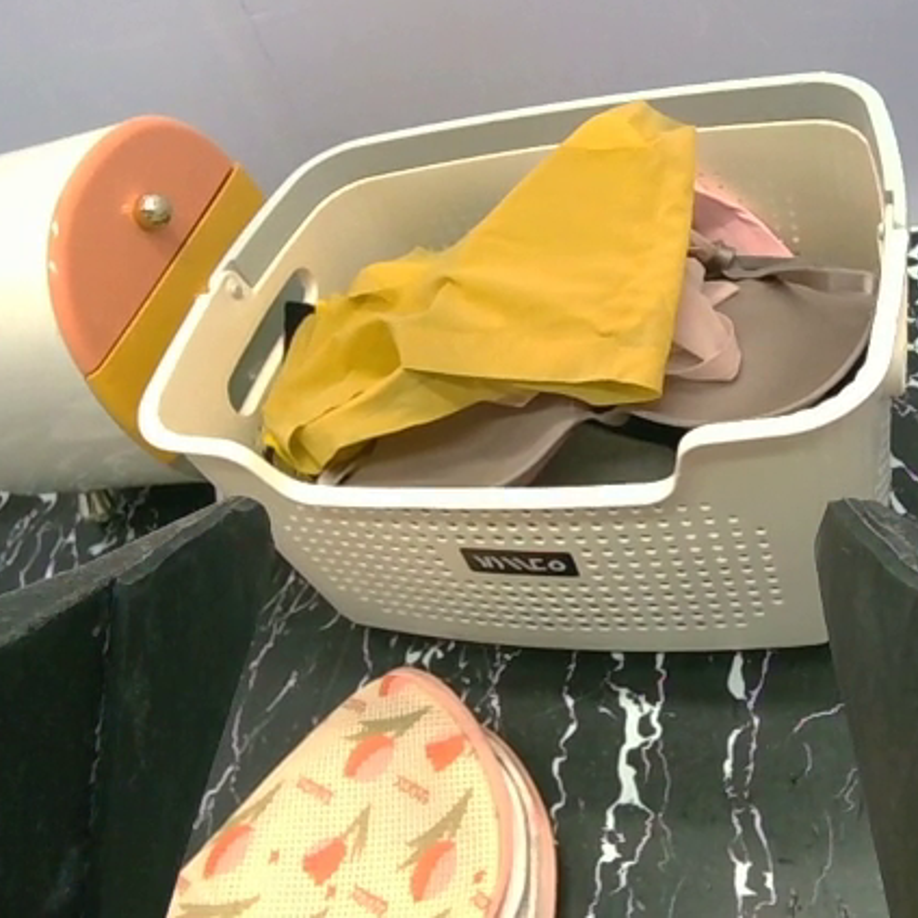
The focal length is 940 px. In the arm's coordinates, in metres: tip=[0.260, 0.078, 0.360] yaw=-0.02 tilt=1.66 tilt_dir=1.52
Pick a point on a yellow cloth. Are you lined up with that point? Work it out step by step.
Yellow cloth: pixel (531, 310)
Going straight down, the gripper lands: below the image
Gap right in the image ≈ -0.059 m
Gap up in the image ≈ 0.261 m
Image right, in the arm's axes = (cos(yaw), sin(yaw)) = (cos(-0.02), sin(-0.02)) = (1.000, -0.020)
Image up, in the arm's axes = (-sin(yaw), cos(yaw)) = (0.020, 1.000)
Move = gap right × image right + gap up × image up = -0.059 × (1.000, -0.020) + 0.261 × (0.020, 1.000) = (-0.054, 0.262) m
New position = tip + move = (0.260, 0.078) + (-0.054, 0.262) = (0.206, 0.340) m
Distance to move = √((-0.054)² + 0.262²) = 0.268 m
Lined up (within 0.02 m)? 0.268 ≥ 0.02, so no
